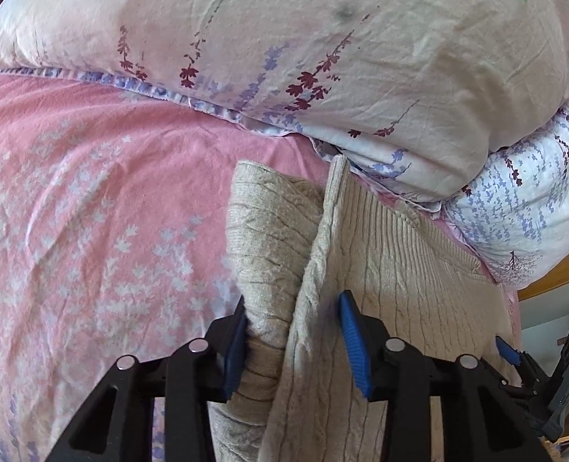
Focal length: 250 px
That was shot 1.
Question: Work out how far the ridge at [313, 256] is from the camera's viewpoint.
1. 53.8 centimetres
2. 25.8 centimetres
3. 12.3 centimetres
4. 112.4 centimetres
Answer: 3

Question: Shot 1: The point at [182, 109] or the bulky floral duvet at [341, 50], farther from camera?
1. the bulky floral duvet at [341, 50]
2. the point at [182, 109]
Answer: 2

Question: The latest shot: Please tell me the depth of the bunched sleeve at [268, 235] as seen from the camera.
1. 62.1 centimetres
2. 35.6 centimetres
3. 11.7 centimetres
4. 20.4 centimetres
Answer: 3

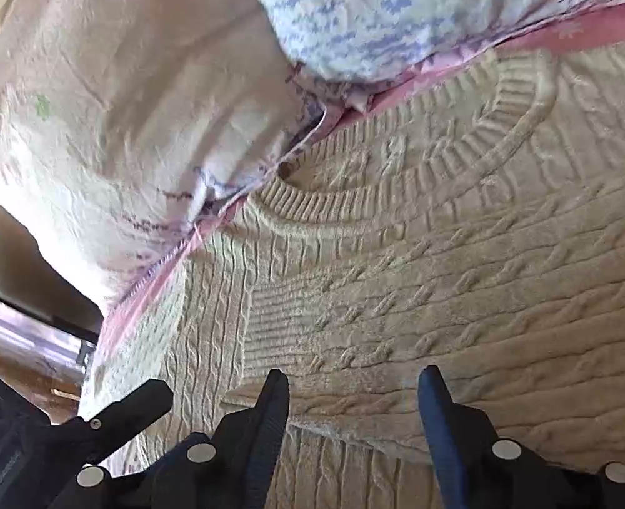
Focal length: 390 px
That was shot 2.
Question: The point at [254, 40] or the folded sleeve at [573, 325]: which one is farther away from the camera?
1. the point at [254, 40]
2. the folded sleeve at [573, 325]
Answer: 1

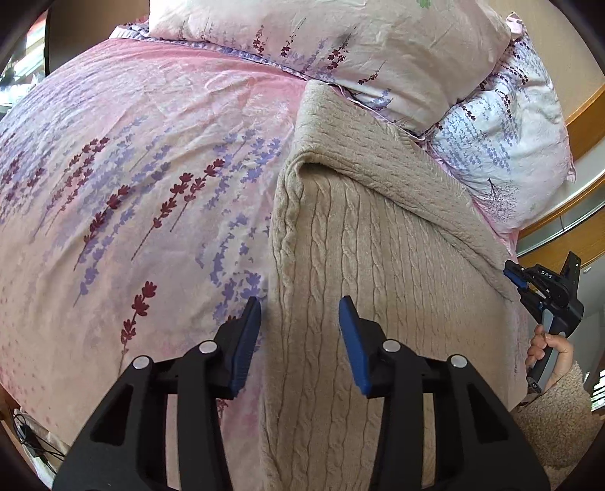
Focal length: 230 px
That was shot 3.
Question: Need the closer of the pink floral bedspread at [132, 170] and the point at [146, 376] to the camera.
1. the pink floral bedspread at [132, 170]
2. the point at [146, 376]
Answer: 2

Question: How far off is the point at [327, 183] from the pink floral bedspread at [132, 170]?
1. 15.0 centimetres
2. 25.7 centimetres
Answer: 1

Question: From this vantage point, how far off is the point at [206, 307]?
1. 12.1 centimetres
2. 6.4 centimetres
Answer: 1

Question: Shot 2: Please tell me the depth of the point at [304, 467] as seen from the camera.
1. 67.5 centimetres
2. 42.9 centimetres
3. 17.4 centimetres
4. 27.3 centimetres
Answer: 3

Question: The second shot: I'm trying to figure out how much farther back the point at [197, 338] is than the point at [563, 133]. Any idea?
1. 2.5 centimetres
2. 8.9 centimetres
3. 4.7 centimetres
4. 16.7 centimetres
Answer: 4

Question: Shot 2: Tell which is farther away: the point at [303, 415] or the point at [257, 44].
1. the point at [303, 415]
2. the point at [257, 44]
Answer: 2

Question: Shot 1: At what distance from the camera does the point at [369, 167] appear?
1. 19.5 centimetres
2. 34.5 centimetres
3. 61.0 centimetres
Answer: 1

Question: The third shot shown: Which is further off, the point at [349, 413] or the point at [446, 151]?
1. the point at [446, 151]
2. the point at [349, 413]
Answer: 1

